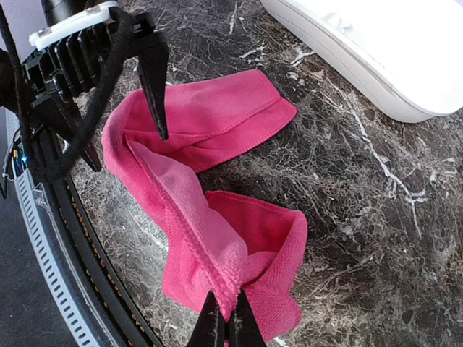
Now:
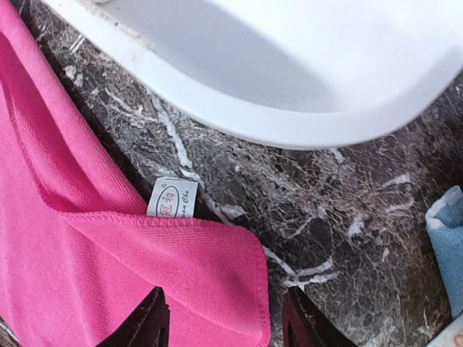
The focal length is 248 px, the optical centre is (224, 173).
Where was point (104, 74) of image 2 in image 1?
[318, 84]
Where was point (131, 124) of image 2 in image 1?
[337, 111]
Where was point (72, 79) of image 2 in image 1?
[296, 80]
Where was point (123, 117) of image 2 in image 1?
[332, 107]
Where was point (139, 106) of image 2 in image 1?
[341, 104]
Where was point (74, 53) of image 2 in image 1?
[294, 66]
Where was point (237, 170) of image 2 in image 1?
[386, 141]
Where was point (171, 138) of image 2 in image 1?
[357, 122]
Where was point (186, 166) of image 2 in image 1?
[364, 135]
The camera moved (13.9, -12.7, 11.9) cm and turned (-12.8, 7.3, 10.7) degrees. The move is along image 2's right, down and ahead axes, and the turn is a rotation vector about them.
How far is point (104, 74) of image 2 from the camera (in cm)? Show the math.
Match in image 1: (318, 84)
Lens distortion: too large to triangulate
Depth by eye: about 14.7 cm
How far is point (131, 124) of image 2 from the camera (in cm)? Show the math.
Match in image 1: (337, 111)
Lens distortion: too large to triangulate
Depth by eye: about 14.5 cm
